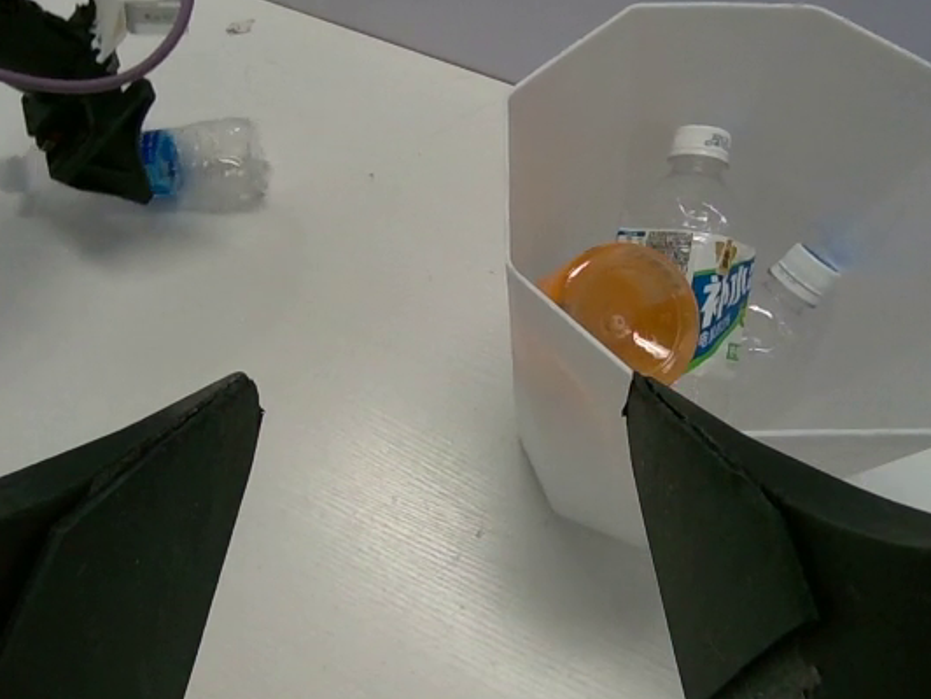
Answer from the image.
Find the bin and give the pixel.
(x=576, y=444)
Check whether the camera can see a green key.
No.
